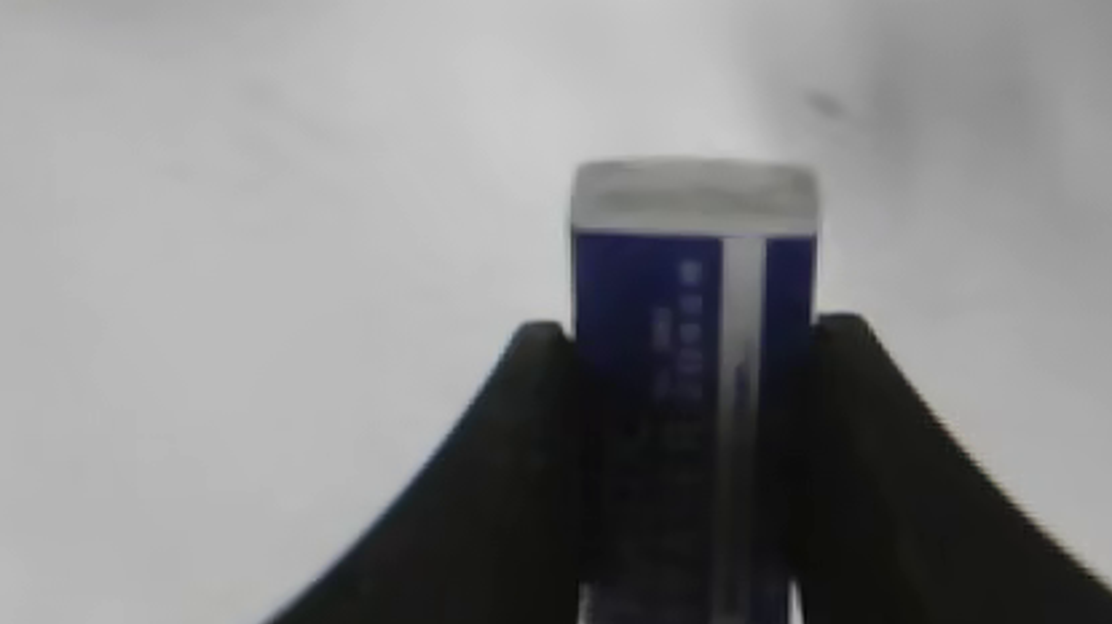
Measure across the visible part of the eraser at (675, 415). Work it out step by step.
Real size ~ 1.6 cm
Edges: (590, 415), (794, 415)
Apparent size = 794 - 590 = 204 px
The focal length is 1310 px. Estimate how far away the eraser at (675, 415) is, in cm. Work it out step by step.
Distance = focal length * real size / apparent size = 1310 * 1.6 / 204 = 10.3 cm
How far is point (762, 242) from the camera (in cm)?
10.0
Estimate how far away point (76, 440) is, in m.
0.199
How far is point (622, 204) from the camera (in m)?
0.102
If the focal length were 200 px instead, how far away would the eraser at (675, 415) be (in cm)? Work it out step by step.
Distance = focal length * real size / apparent size = 200 * 1.6 / 204 = 1.6 cm
